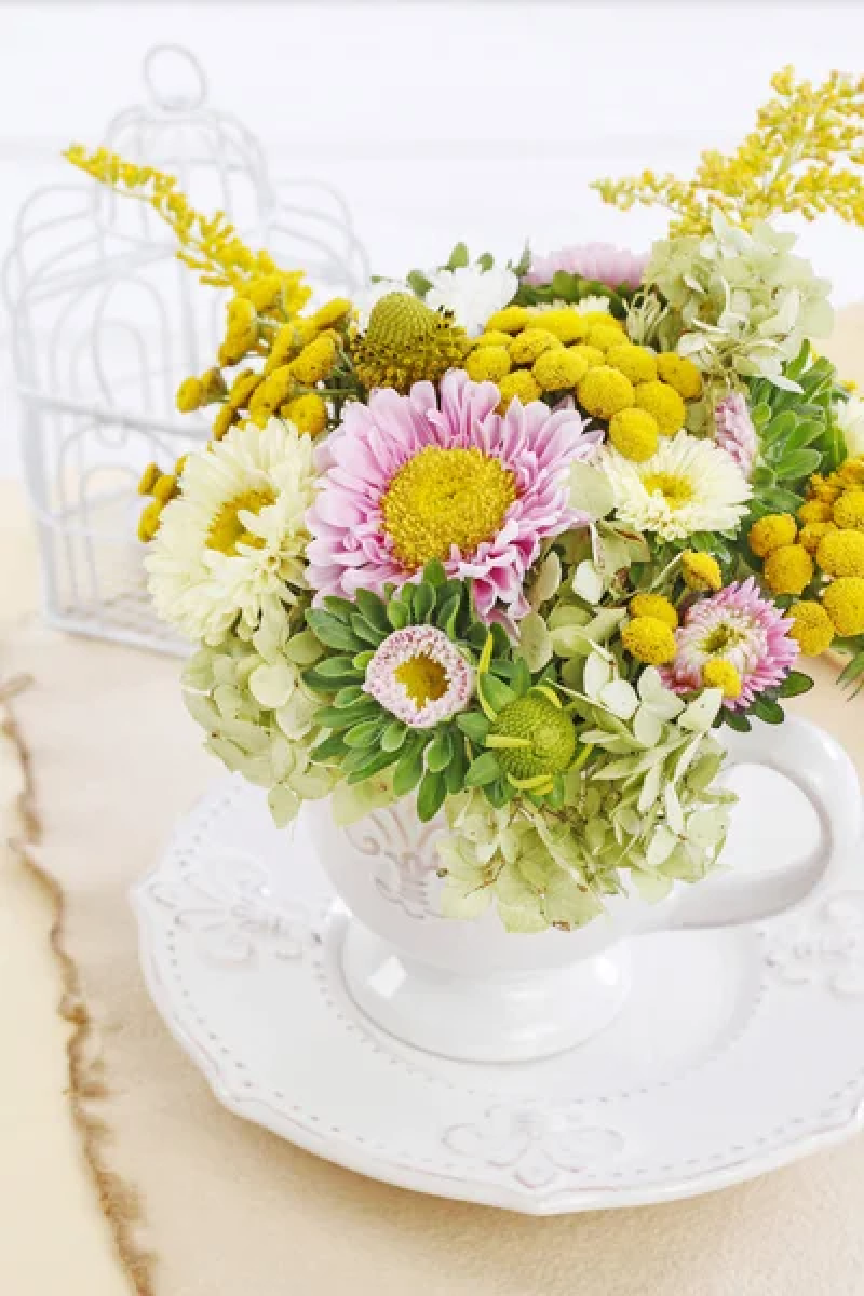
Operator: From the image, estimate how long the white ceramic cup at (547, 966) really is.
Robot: 13.2 cm.
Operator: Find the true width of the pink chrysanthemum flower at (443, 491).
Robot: 6.2 cm.
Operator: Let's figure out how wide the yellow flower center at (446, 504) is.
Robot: 2.9 cm.
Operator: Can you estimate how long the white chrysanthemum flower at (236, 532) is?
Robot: 5.2 cm.
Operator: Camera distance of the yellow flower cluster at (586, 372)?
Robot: 50.4 cm.
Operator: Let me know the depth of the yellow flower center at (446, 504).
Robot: 49.0 cm.
